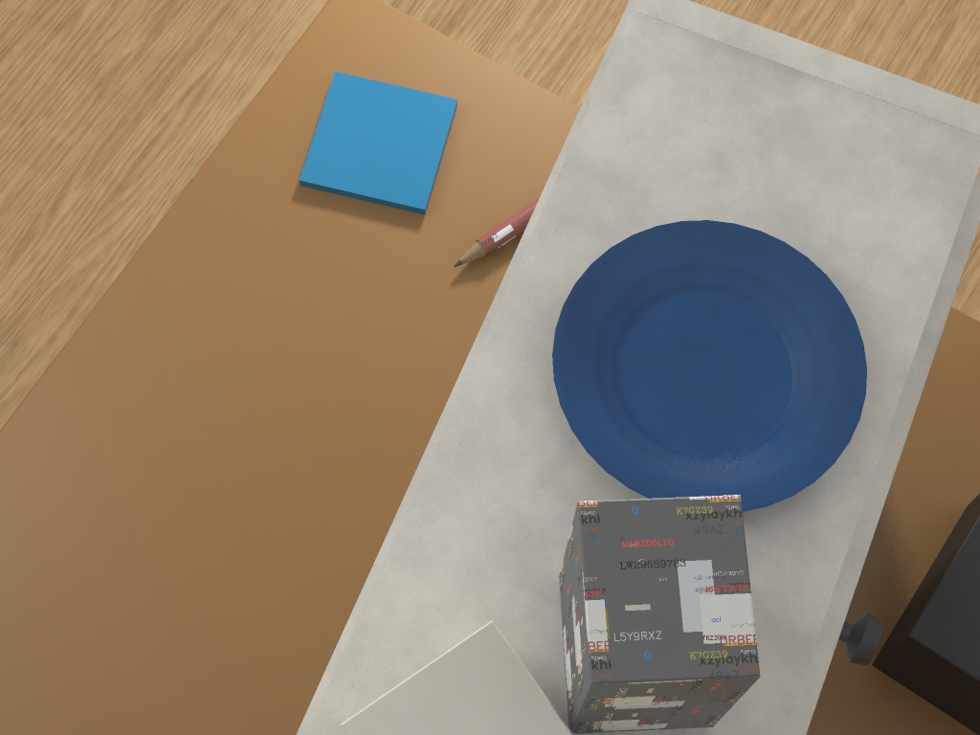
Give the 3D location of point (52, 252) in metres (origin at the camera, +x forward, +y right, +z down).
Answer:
(1.977, -0.530, -0.140)

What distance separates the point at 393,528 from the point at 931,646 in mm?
410

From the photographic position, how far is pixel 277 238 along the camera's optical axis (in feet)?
3.952

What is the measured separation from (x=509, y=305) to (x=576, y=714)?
0.215 m

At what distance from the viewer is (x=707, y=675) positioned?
622mm

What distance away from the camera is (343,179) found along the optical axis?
1.214 m

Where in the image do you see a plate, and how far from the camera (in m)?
(709, 364), 0.796 m

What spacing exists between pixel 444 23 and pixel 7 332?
67.5 cm

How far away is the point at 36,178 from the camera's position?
6.605 ft

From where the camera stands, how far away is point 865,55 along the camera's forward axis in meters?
2.104

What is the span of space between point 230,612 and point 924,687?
464 mm

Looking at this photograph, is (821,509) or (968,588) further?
(968,588)

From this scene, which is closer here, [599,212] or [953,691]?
[599,212]

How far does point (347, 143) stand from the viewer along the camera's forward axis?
4.019 ft

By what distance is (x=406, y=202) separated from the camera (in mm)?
1208

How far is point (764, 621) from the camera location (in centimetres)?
75.5

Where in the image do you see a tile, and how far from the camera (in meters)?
(379,143), 1.226 meters

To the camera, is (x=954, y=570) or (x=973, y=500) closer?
(x=954, y=570)

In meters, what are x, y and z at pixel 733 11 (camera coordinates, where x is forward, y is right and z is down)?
(2.124, 0.317, -0.464)
